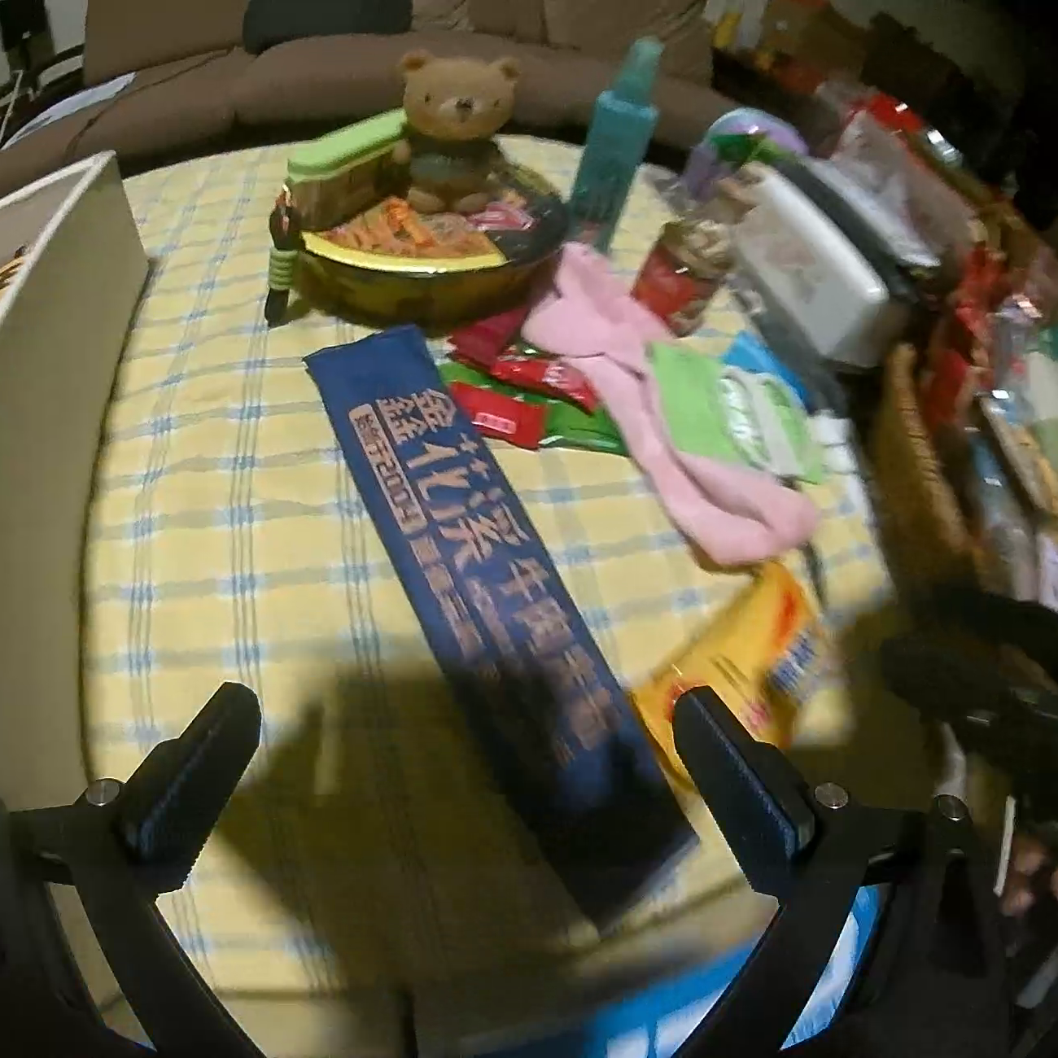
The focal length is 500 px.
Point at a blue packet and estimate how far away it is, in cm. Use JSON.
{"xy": [557, 732], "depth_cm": 16.7}
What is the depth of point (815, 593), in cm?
21.6
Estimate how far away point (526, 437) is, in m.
0.23
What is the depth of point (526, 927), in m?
0.14
